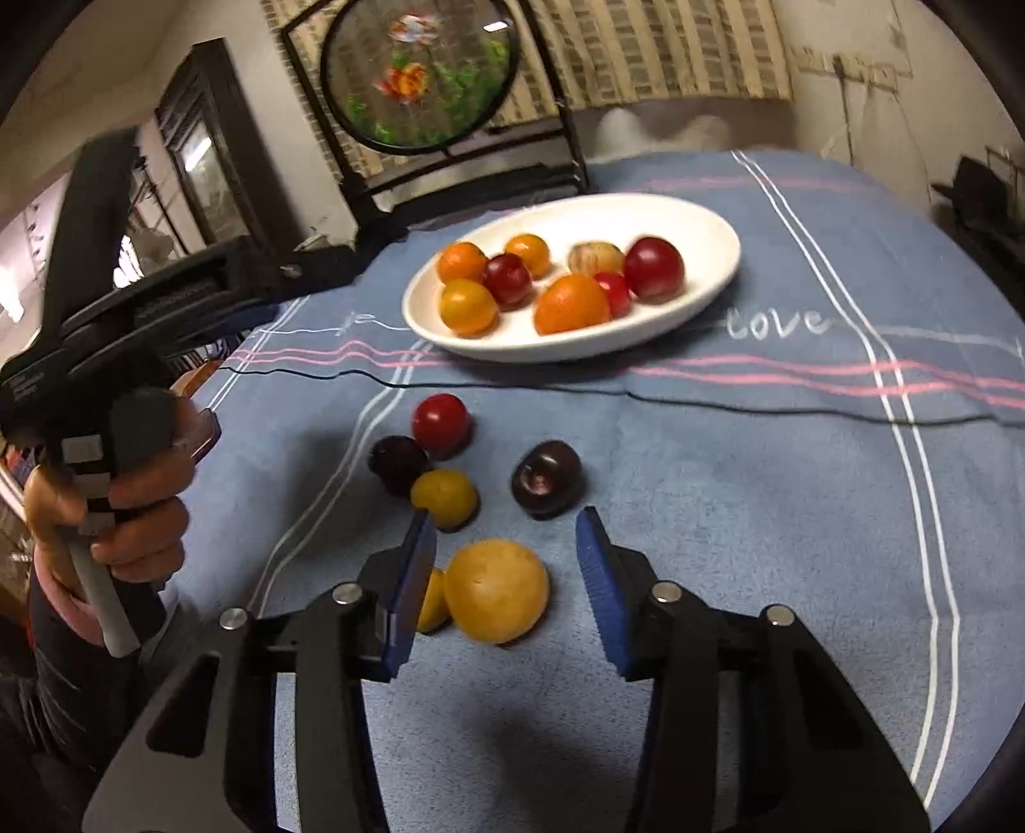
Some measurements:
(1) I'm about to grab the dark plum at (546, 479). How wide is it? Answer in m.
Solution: 0.030 metres.
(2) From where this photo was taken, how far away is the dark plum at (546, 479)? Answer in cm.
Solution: 15.1 centimetres.
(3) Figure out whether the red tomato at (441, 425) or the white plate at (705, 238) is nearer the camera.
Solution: The red tomato.
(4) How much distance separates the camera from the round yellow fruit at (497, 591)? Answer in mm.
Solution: 116 millimetres.
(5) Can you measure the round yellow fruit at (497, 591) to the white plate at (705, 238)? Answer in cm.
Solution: 27.7 centimetres.
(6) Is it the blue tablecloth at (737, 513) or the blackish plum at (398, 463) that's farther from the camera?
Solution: The blackish plum.
